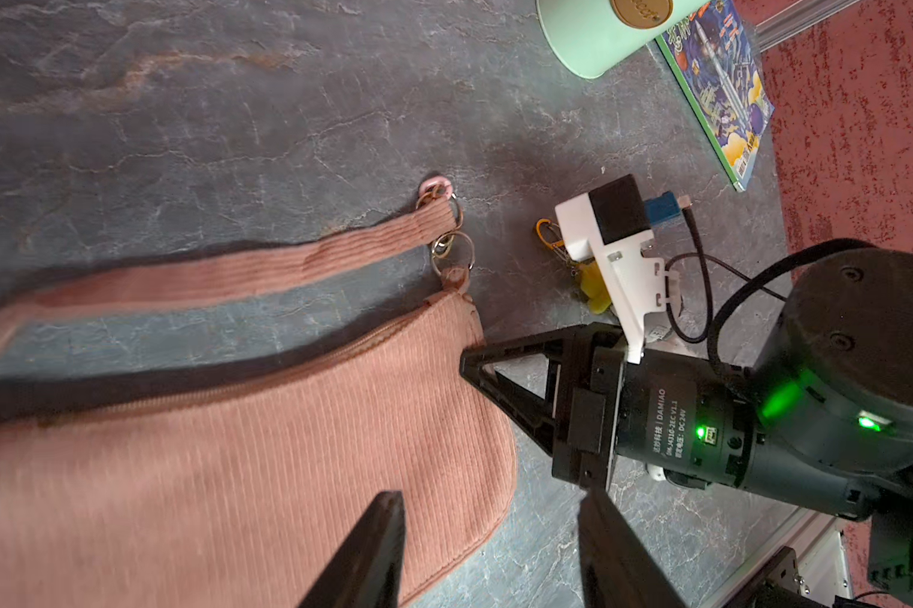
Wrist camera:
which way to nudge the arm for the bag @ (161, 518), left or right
From what I can see, left.
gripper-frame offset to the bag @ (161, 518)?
Move the gripper 0.144 m to the left, 0.079 m down and 0.051 m forward.
